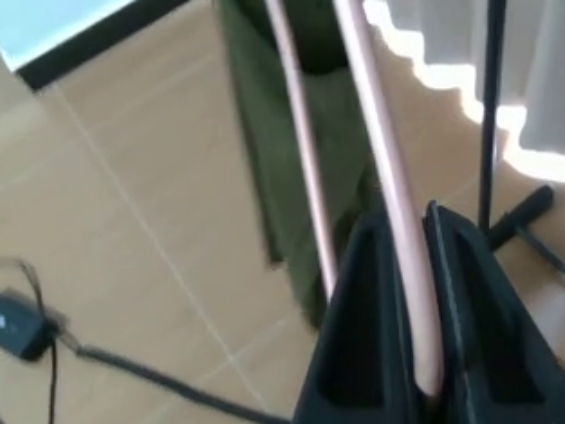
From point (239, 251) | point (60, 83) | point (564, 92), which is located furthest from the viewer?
point (60, 83)

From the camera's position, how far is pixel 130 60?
169.8 centimetres

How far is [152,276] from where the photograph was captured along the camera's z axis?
4.338ft

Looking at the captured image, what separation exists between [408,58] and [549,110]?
42.8 cm

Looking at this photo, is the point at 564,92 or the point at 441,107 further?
the point at 441,107

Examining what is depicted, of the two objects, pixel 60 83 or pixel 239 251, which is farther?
pixel 60 83

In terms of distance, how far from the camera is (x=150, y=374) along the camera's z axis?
1194 mm

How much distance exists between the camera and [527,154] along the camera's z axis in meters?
1.148

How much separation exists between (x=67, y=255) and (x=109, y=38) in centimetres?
66.3

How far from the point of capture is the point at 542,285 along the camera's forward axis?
1033 millimetres

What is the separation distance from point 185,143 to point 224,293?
42.7 cm

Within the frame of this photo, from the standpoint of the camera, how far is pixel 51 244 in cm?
145.9

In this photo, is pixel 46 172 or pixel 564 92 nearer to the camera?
pixel 564 92

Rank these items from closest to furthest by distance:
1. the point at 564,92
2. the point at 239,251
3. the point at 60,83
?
the point at 564,92 < the point at 239,251 < the point at 60,83

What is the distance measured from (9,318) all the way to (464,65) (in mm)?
1096

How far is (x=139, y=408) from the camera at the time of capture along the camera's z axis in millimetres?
1166

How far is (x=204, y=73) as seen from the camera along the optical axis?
62.34 inches

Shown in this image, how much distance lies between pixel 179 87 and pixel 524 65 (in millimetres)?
890

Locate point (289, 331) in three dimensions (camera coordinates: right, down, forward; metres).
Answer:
(0.017, 0.236, 1.155)

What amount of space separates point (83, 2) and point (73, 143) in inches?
17.12

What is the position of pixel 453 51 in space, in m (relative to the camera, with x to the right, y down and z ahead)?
(0.355, -0.332, 1.192)

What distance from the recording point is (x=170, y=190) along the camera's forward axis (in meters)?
1.426

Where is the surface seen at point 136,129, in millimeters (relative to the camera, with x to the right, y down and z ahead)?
(-361, -206, 1560)
